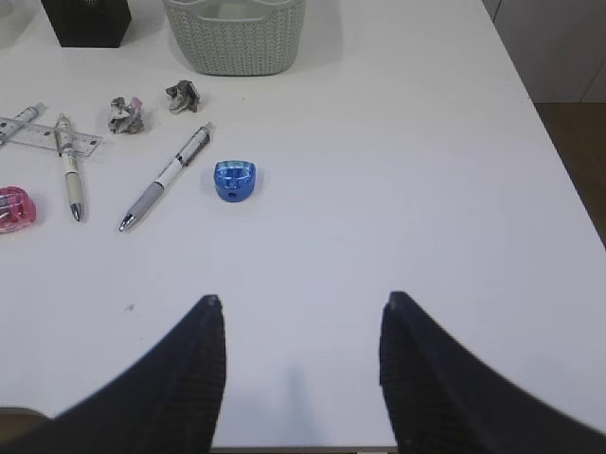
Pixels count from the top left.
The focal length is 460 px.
I want to know how far the spot at pixel (431, 325) is from the camera. Use centimeters. Number only.
9.8
I want to know how far the spot at pixel (63, 192) is from the camera. Use centimeters. Number only.
43.0
I want to know how far the blue sharpener at (235, 181) is from the camera. Use centimeters. Number only.
41.6
I want to know how far the spot at pixel (106, 279) is from the camera. Use centimeters. Number only.
37.4
I want to know how far the spot at pixel (562, 340) is from the camera. Use centimeters. Number only.
34.6
I want to know how far the spot at pixel (433, 59) is from the camera. Use centimeters. Number only.
56.5
Which object, the spot at pixel (439, 207) or the spot at pixel (488, 78), has more distance to the camera?
spot at pixel (488, 78)
